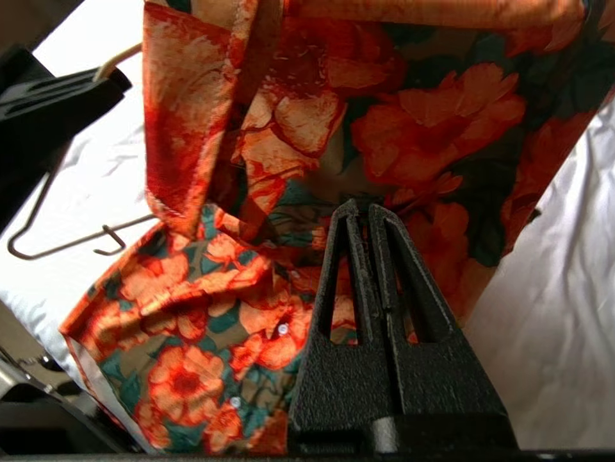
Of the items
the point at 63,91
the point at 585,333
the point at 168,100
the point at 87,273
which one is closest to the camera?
the point at 168,100

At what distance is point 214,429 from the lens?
1.733 feet

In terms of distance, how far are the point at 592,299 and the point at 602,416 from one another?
0.141 meters

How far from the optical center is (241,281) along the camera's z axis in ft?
1.857

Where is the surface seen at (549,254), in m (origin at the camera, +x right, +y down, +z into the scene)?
(0.323, 0.031, 0.531)

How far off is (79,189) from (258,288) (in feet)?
1.044

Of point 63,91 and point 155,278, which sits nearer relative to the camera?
point 63,91

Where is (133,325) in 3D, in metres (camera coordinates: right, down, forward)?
(-0.233, 0.126, 0.571)

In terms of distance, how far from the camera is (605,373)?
48.4 cm

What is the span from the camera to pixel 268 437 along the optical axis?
0.513 m

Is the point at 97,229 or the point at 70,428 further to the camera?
the point at 97,229

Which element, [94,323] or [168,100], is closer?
[168,100]

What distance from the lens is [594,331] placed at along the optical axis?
49.8cm

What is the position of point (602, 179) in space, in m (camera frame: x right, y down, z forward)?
(0.409, -0.071, 0.545)

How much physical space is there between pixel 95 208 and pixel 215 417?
0.348m

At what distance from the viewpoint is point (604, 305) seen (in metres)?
0.504

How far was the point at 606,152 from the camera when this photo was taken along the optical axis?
553 mm

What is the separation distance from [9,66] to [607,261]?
638 millimetres

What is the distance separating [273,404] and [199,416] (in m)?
0.099

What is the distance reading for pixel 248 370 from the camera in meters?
0.541

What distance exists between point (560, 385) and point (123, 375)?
563mm

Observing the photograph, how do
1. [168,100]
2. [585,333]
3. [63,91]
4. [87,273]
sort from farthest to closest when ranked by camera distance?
[87,273] → [585,333] → [63,91] → [168,100]

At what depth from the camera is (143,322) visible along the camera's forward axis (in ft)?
1.875
